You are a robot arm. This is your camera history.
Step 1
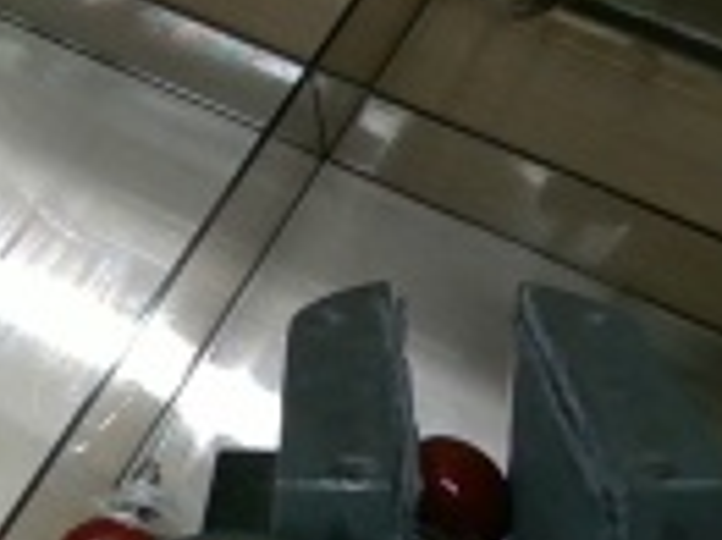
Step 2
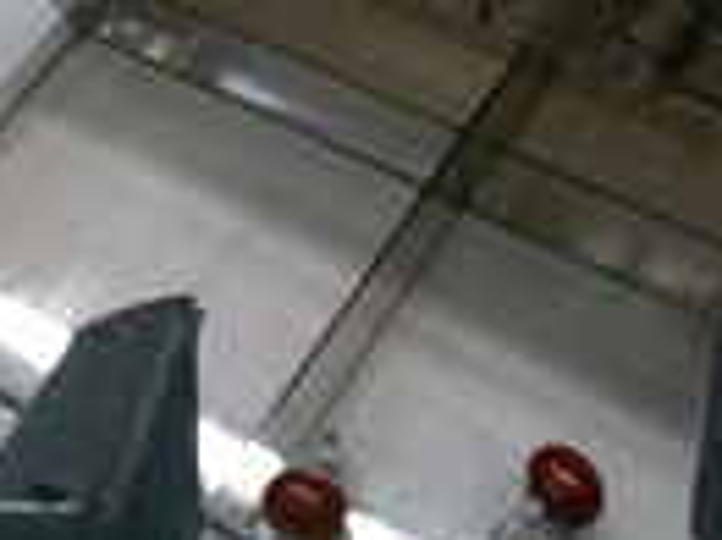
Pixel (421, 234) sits 16.7 cm from the camera.
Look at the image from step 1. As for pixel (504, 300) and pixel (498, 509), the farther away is pixel (504, 300).
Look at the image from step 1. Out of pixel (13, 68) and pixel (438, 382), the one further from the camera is pixel (13, 68).
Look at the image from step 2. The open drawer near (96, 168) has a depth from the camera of 18.8 cm.
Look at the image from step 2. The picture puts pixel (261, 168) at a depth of 18.7 cm.
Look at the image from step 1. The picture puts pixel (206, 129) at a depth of 14.8 cm.
